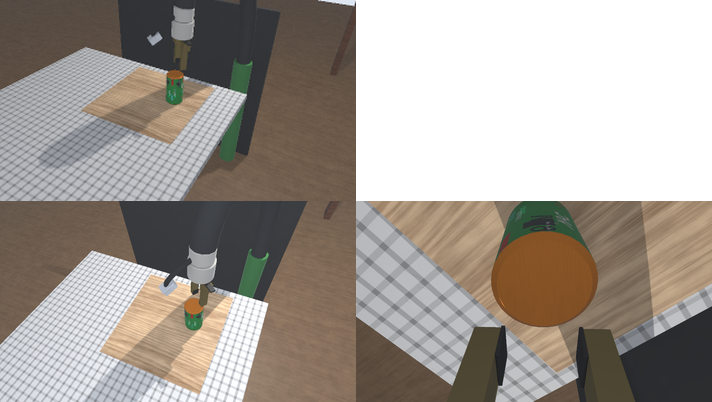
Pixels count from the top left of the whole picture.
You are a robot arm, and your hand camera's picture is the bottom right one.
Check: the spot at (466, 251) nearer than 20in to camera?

yes

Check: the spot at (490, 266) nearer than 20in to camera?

yes

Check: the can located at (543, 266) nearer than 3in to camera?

no

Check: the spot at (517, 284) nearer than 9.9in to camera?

yes

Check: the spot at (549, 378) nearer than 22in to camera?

yes

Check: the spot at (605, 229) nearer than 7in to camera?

no

